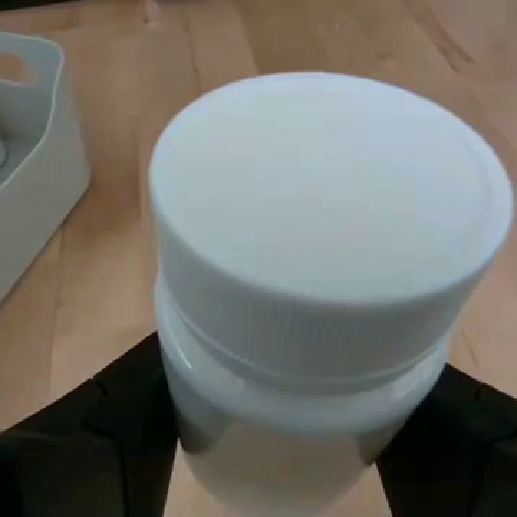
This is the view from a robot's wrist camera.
- Please work out how wide the white cap at pixel (331, 188) is. Answer in cm. Roughly is fine.
- about 4 cm
- Depth to the white cap at pixel (331, 188), please. Answer in cm. Roughly is fine.
- about 5 cm
